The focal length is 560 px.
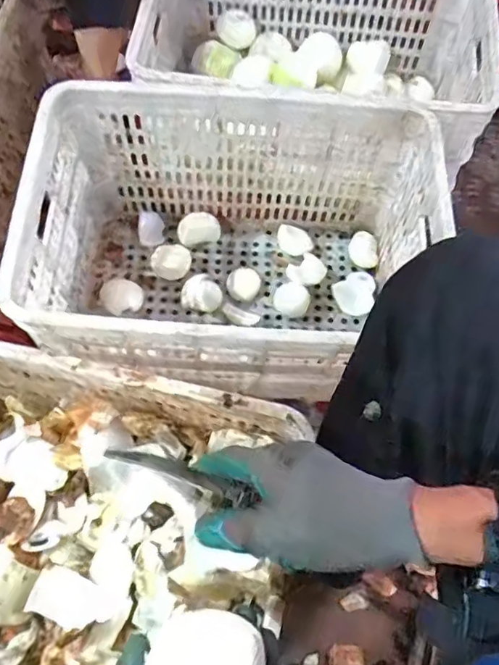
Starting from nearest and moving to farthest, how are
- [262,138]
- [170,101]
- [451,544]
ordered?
[451,544], [170,101], [262,138]

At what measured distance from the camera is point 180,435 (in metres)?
0.667

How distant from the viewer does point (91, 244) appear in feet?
3.161

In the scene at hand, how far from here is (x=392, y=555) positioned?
14.52 inches

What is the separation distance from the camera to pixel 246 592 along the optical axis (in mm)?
436

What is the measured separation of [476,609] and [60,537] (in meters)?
0.482

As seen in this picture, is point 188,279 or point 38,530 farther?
point 188,279

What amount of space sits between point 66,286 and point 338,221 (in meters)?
0.487

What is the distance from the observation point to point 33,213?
708 mm

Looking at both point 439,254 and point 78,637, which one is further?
point 78,637

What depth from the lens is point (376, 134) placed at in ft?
2.735

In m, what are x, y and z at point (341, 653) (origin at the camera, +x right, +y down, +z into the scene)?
(0.123, 0.427, 0.742)

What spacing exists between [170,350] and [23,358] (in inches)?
6.61

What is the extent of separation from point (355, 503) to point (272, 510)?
0.057 m

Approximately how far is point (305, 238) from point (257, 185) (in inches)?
4.87

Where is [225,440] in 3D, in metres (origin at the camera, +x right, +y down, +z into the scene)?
(-0.028, 0.122, 0.634)

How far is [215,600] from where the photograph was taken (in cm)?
43.2

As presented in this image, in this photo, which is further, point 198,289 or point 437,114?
point 198,289

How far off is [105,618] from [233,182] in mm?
655

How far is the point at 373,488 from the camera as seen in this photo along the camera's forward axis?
39.0 cm

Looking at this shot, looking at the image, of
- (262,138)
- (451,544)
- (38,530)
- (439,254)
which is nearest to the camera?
(451,544)

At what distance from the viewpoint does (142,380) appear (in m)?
0.597

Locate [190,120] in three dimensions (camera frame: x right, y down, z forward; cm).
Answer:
(-8.4, -30.3, 80.8)
